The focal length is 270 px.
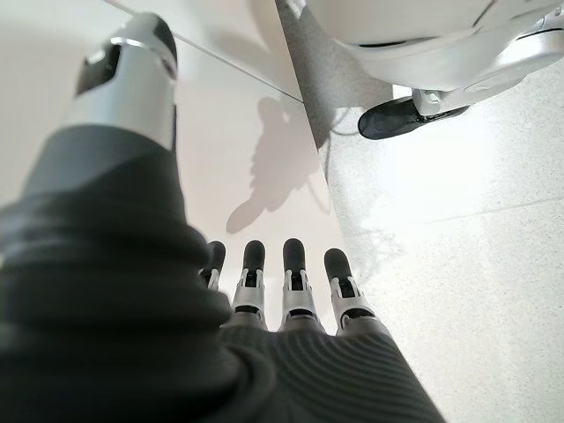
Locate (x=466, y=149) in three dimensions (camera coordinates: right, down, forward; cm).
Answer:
(37.3, -8.4, 51.9)

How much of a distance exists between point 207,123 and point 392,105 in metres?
0.408

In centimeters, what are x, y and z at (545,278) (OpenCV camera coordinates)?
(50.1, 14.8, 50.2)

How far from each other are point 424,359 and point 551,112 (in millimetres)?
520

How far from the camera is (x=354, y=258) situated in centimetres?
62.5

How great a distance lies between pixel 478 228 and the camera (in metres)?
0.528

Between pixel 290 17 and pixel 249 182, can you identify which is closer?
pixel 249 182

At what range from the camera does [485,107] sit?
499mm

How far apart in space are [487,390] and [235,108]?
2.381ft

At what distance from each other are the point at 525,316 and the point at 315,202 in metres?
0.445

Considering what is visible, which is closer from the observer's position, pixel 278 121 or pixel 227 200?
pixel 227 200

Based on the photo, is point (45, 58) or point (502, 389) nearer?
point (45, 58)

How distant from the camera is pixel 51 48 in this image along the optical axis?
0.157 m

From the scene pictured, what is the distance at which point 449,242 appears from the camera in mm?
549

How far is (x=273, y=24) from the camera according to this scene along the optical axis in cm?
47.5

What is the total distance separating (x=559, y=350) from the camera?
50.9 centimetres

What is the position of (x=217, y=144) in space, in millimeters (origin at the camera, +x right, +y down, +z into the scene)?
(-45, -50, 272)

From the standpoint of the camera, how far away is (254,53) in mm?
376

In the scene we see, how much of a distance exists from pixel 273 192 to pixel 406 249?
37.9 cm

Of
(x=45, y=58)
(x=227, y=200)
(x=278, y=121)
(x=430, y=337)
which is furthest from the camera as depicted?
(x=430, y=337)

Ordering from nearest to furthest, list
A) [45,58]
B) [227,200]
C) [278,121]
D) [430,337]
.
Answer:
[45,58] → [227,200] → [278,121] → [430,337]

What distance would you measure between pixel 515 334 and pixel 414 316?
0.166 metres

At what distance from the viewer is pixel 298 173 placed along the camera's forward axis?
446mm
